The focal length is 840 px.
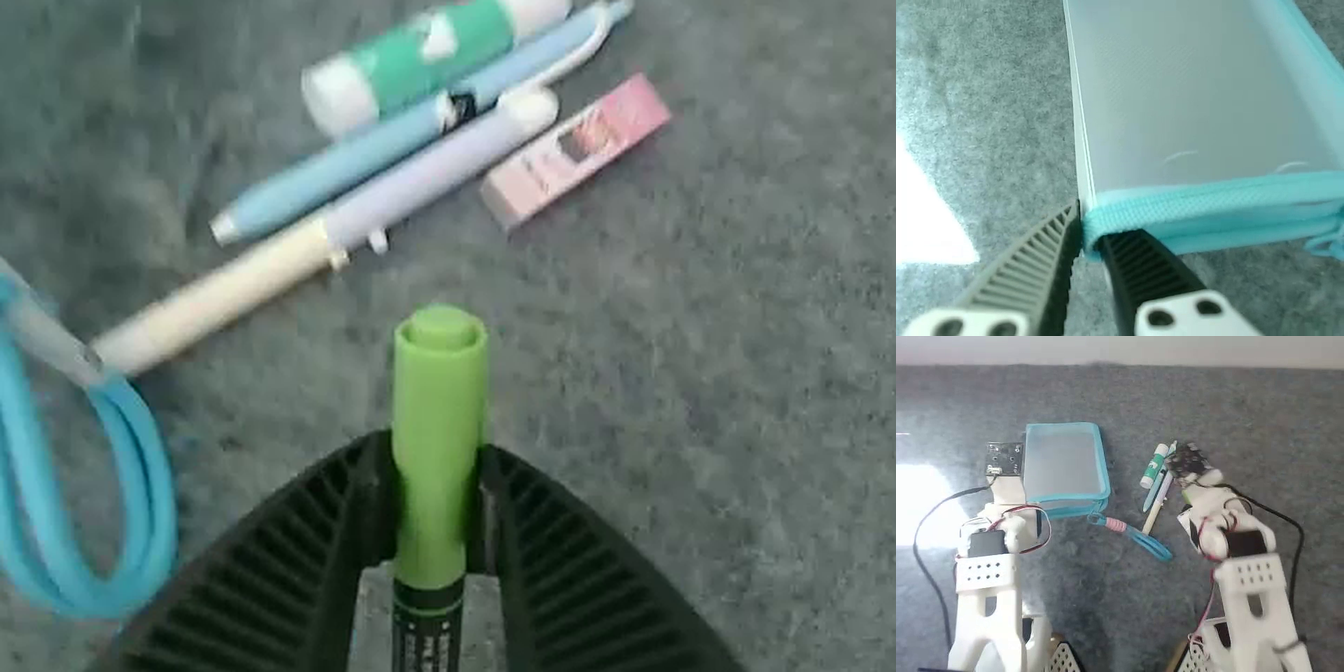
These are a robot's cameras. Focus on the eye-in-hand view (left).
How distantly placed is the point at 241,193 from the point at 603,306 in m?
0.103

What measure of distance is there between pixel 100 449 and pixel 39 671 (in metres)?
0.050

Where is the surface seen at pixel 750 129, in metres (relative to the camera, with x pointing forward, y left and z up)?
(0.259, -0.095, 0.065)

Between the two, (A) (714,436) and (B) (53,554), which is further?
(A) (714,436)

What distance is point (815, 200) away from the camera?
10.21 inches

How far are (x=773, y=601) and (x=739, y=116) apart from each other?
0.480 ft

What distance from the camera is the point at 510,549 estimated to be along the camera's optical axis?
11.0 centimetres

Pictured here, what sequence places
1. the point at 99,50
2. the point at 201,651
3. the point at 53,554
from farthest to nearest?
the point at 99,50 → the point at 53,554 → the point at 201,651

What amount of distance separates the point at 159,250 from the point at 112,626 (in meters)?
0.090

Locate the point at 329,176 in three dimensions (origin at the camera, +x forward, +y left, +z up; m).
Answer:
(0.223, 0.031, 0.042)

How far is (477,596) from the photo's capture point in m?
0.217

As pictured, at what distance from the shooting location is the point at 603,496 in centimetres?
22.8

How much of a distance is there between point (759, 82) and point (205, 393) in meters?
0.193

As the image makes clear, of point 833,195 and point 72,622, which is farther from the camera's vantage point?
point 833,195

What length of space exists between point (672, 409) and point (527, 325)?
0.159 feet

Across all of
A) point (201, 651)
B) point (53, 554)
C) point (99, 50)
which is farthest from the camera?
point (99, 50)

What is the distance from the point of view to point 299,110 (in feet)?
0.753

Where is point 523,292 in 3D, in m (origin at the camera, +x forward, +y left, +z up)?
(0.233, -0.021, 0.012)

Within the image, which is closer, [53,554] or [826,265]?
[53,554]

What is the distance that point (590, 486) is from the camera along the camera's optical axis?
0.748ft

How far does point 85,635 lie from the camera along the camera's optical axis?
0.647ft

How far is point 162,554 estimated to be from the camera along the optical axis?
7.72 inches

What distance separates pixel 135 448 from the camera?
0.660 ft
